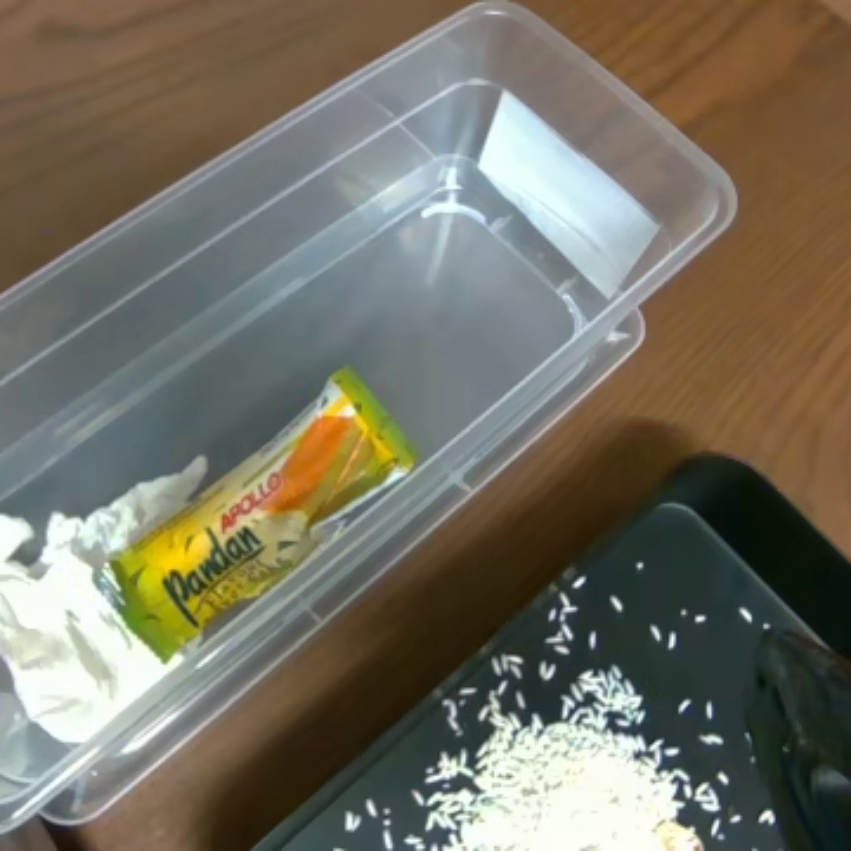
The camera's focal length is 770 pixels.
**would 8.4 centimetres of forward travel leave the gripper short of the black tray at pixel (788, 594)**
yes

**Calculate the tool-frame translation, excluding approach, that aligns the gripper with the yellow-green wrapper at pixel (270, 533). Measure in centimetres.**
left by 3.5 centimetres and down by 9.6 centimetres

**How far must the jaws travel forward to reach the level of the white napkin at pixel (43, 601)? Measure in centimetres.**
~15.1 centimetres

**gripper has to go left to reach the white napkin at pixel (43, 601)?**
yes

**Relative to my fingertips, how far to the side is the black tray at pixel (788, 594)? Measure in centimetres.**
right by 17.8 centimetres

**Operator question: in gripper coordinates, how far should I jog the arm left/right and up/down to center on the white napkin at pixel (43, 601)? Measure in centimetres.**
left by 11.3 centimetres and down by 10.2 centimetres

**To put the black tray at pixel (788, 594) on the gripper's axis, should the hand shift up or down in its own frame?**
down

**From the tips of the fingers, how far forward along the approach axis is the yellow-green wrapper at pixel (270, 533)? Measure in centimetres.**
~18.9 centimetres

